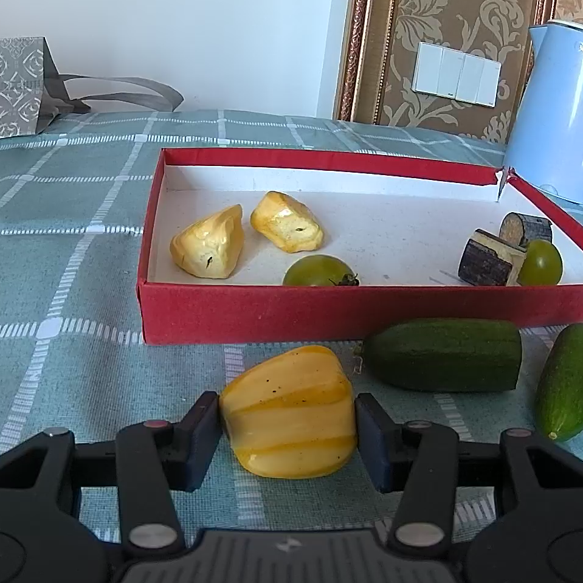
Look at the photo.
relative to the light blue kettle, is the yellow pepper chunk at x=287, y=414 left or right in the picture?
Answer:
Left.
Which way, left or right, should the red box at x=182, y=309 be dragged across the image to reach the yellow pepper chunk?
Answer:
Right.
On screen, must the red box at x=182, y=309 move down or up to reach the yellow pepper chunk?
Answer:
Down.
Is the yellow pepper chunk skinnier than 8 centimetres?
Answer:
Yep.
The light blue kettle is the goal; which way does the red box at x=182, y=309 move relative to the camera: farther or closer?
Answer:
Farther.
With respect to the camera, is the light blue kettle moved farther or closer when it's brought to the yellow pepper chunk?
Answer:
Closer.
can you tell me if the red box at x=182, y=309 is down or up from the light blue kettle in the picture?
Answer:
Down.
